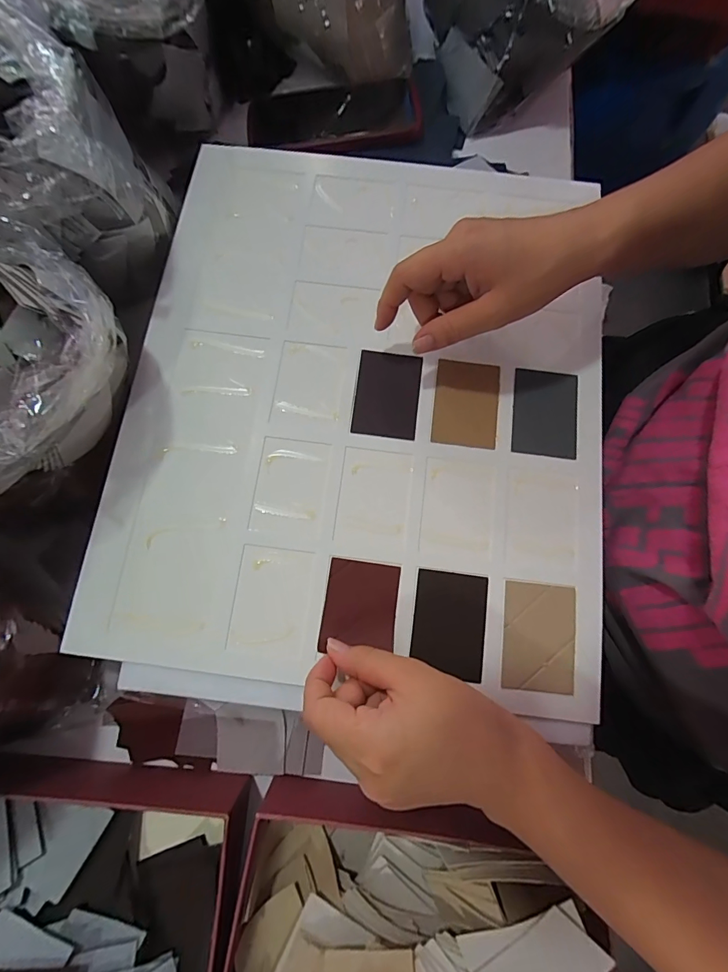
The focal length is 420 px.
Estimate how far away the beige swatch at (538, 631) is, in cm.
28.1
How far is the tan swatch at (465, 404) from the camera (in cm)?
31.8
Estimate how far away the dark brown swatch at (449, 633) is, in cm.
28.3
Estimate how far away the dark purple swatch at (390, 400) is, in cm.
32.2
